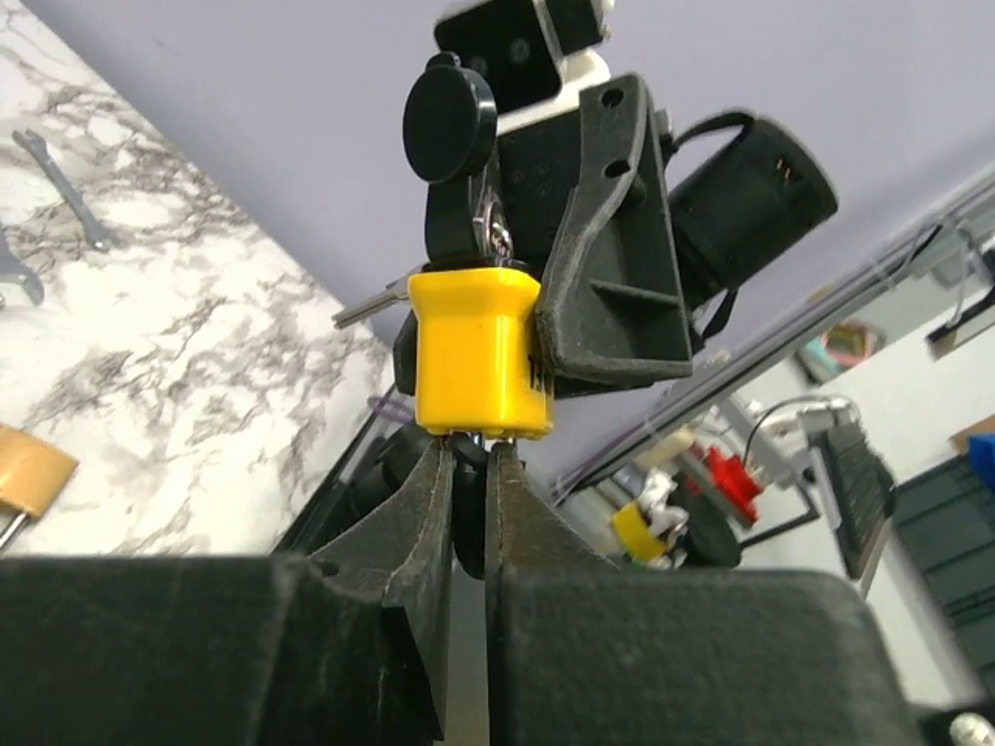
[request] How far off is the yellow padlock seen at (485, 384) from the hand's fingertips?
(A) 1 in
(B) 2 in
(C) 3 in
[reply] A
